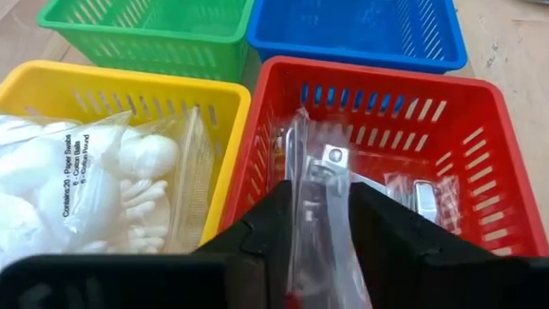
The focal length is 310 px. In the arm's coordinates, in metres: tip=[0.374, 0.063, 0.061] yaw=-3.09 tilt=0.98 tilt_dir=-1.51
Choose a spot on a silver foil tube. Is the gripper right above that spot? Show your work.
Silver foil tube: at (319, 191)
Spot straight below the gripper: (313, 229)
Gap right in the image ~ 0.003 m
Gap up in the image ~ 0.017 m
Image right, in the arm's axes = (cos(yaw), sin(yaw)) = (cos(-3.09), sin(-3.09)) = (-0.999, -0.052)
Image up, in the arm's axes = (-sin(yaw), cos(yaw)) = (0.052, -0.999)
Move = gap right * image right + gap up * image up = 0.003 * (-0.999, -0.052) + 0.017 * (0.052, -0.999) = (-0.002, -0.017) m
Target = tip + move = (0.374, 0.063) + (-0.002, -0.017) = (0.372, 0.046) m
Distance to move = sqrt((-0.002)**2 + (-0.017)**2) = 0.017 m
Lined up (within 0.02 m)? 0.017 < 0.02, so yes
